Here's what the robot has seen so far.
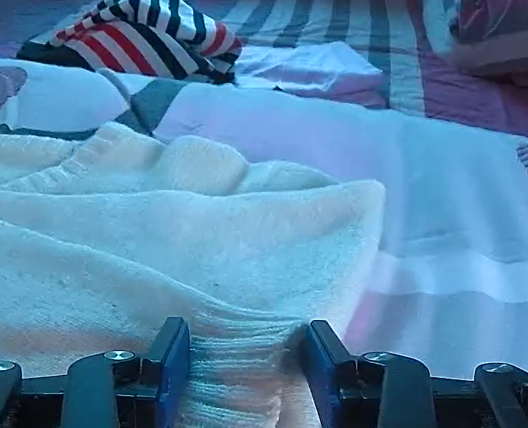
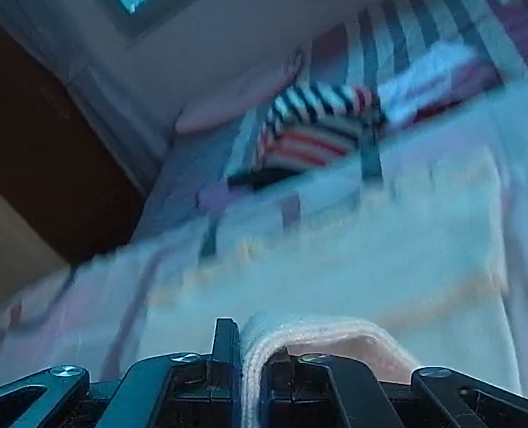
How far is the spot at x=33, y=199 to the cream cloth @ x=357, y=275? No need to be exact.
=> 2575 millimetres
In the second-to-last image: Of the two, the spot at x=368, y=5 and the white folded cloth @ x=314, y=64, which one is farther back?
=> the spot at x=368, y=5
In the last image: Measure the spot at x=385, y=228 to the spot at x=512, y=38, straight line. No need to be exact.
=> 866 millimetres
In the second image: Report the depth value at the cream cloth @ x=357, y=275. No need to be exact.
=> 483 millimetres
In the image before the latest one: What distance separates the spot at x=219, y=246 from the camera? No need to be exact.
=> 194 millimetres
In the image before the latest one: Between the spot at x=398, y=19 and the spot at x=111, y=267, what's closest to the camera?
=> the spot at x=111, y=267
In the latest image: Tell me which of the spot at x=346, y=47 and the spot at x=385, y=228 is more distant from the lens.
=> the spot at x=346, y=47
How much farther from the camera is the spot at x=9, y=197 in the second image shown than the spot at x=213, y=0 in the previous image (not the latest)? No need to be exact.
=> 1344 millimetres
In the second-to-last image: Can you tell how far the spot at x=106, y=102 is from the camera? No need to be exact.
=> 302 millimetres
